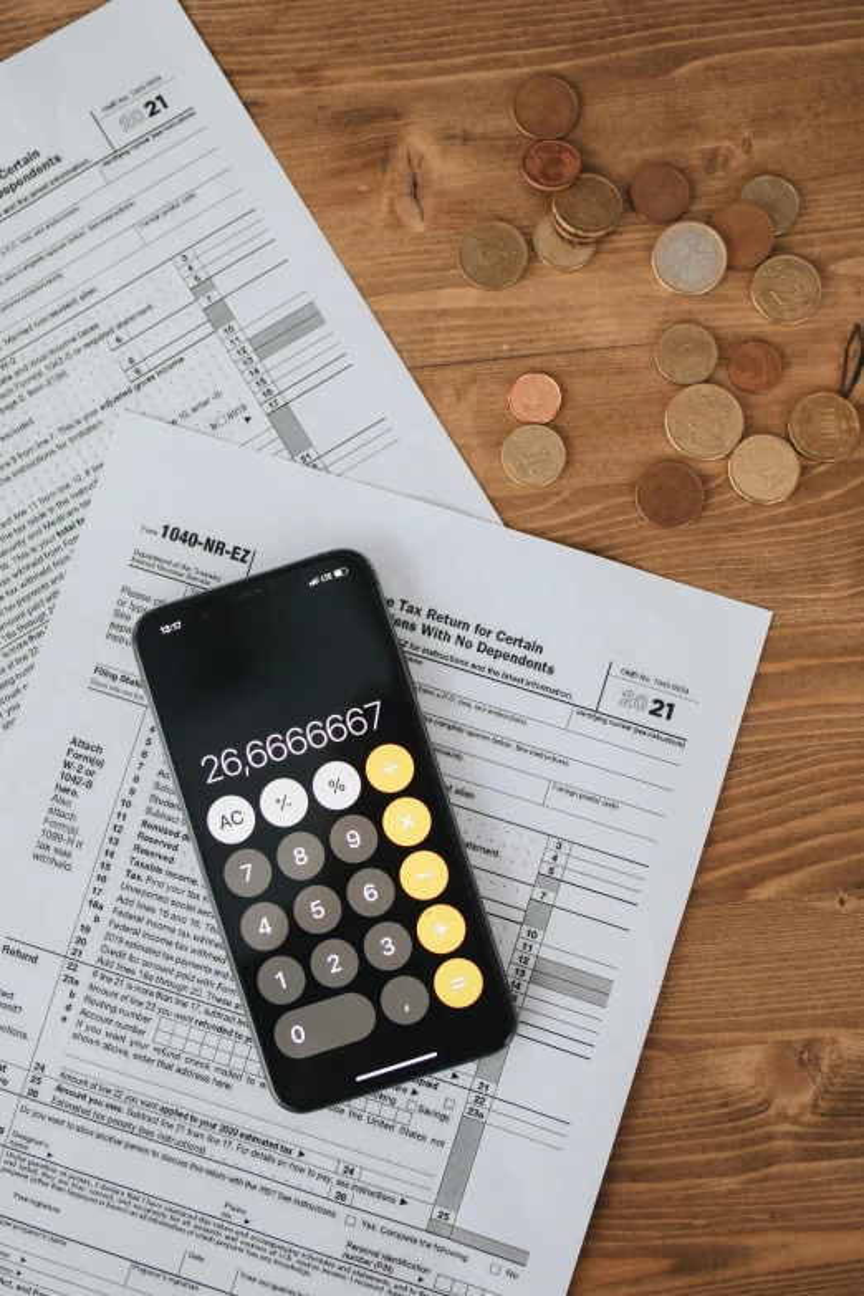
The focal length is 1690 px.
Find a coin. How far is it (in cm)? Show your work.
Position in the image: (704, 421)
Endpoints: (666, 414), (742, 427)
Size in the image = sqrt((742 - 666)^2 + (427 - 414)^2) = 77 px
Real size: about 2.4 cm
Depth = focal length * real size / size in the image = 1690 * 2.4 / 77 = 52.7 cm
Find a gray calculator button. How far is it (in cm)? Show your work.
Position in the image: (325, 1025)
Endpoints: (277, 1041), (374, 1010)
Size in the image = sqrt((374 - 277)^2 + (1041 - 1010)^2) = 102 px
Real size: about 3.0 cm
Depth = focal length * real size / size in the image = 1690 * 3.0 / 102 = 49.7 cm
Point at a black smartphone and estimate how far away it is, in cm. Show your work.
Position in the image: (323, 833)
Endpoints: (249, 580), (398, 1081)
Size in the image = sqrt((398 - 249)^2 + (1081 - 580)^2) = 523 px
Real size: about 15.5 cm
Depth = focal length * real size / size in the image = 1690 * 15.5 / 523 = 50.1 cm
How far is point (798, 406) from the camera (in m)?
0.518
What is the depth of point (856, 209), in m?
0.525
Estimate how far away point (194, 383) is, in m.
0.526
